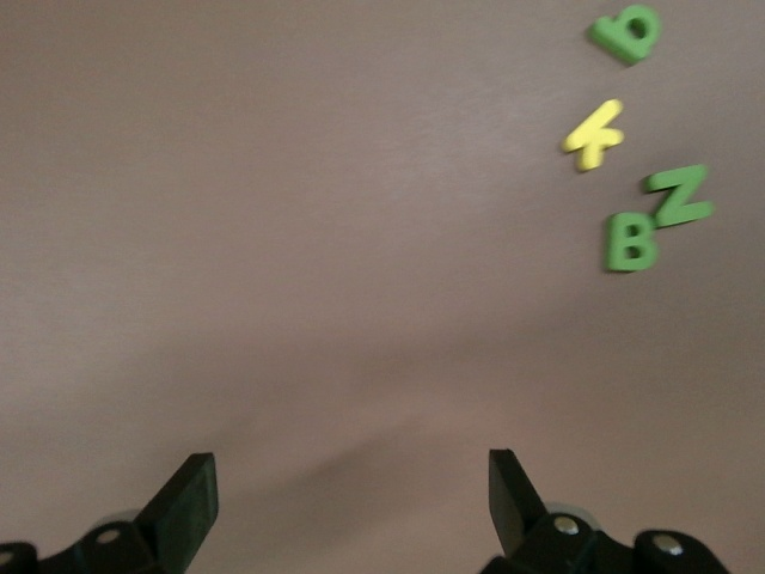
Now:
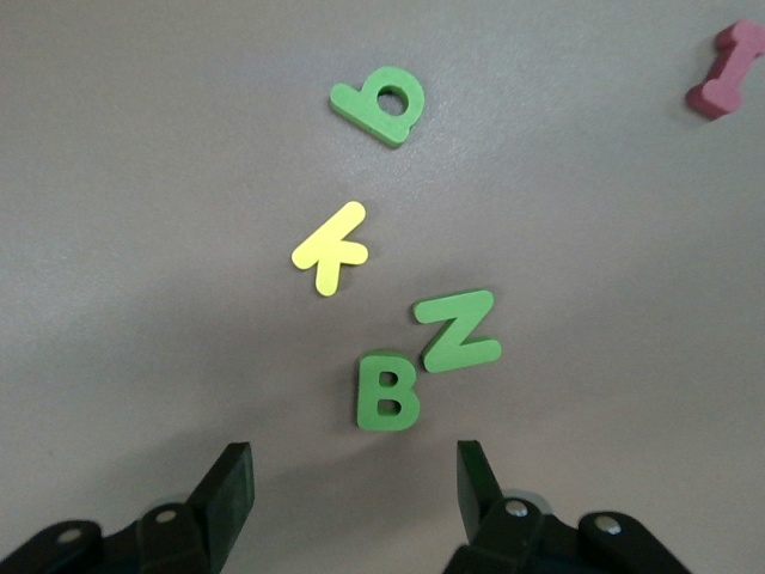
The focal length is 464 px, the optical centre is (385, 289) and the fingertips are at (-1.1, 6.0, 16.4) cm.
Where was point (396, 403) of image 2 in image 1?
[639, 249]
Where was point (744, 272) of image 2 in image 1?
out of view
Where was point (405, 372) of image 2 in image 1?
[646, 224]
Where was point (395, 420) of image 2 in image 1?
[638, 262]
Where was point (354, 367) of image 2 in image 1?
[605, 223]
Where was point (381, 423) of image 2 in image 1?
[628, 264]
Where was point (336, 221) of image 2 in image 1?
[599, 113]
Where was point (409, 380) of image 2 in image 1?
[649, 231]
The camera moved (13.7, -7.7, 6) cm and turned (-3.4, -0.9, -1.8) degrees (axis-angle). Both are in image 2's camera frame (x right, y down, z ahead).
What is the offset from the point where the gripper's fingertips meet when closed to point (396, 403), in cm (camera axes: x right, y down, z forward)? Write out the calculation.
In image 1: (639, 249)
Lens distortion: small
Corrected for the turn = (639, 249) rotated by (3.4, 0.9, 1.8) degrees = (652, 229)
Shift in x = 652 - 396 = 256 px
Pixels from centre = 652 - 385 = 267 px
Depth = (focal length * move right - pixels from centre * move ahead) / shift = (464 * 13.7 - 267 * 6) / 256 = (6356.8 - 1602) / 256 = 4754.8 / 256 = 18.6 cm
Right of the camera = (x - centre x) * depth / focal length = (396 - 385) * 18.6 / 464 = 0.4 cm
Down from the camera = (y - centre y) * depth / focal length = (403 - 289) * 18.6 / 464 = 4.6 cm
Offset = (right, down, depth) - fingertips = (0.4, 4.6, 18.6) - (-1.1, 6.0, 16.4) = (1.5, -1.4, 2.2) cm
If I closed now, would that point be between the fingertips? no
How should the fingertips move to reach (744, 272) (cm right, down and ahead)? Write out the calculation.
In image 1: out of view, so can't triangulate
Depth by eye: about 19.3 cm
Right of the camera: about 15.1 cm
Down from the camera: about -0.7 cm
Offset = (right, down, depth) - fingertips = (15.1, -0.7, 19.3) - (-1.1, 6.0, 16.4) = (16.2, -6.7, 2.9) cm
If I closed now, would that point be between the fingertips? no
